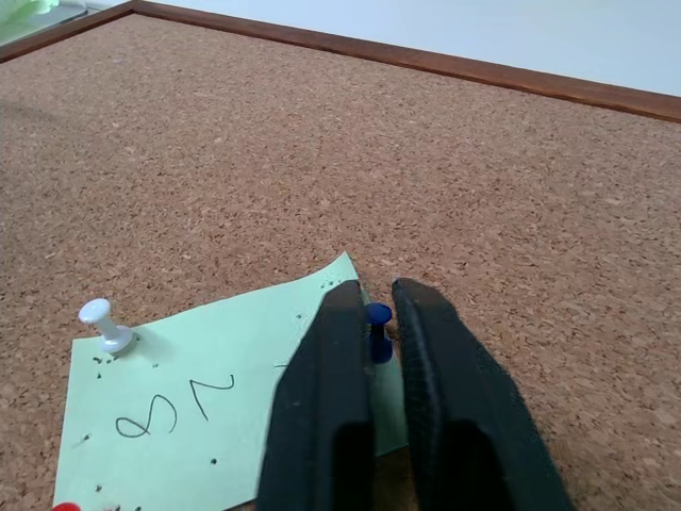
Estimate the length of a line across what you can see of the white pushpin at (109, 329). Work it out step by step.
Actual span ≈ 1.4 cm
Opposite edges: (88, 302), (124, 348)
Span in pixels = √((124 − 88)² + (348 − 302)²) = 58 px
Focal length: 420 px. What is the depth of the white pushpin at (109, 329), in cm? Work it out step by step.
Depth = focal length × actual span ÷ span in pixels = 420 × 1.4 ÷ 58 = 10.1 cm
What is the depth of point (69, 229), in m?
0.136
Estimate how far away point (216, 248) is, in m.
0.126
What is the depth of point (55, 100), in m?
0.203
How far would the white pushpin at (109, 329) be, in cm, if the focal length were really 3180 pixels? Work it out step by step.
Depth = focal length × actual span ÷ span in pixels = 3180 × 1.4 ÷ 58 = 76.8 cm
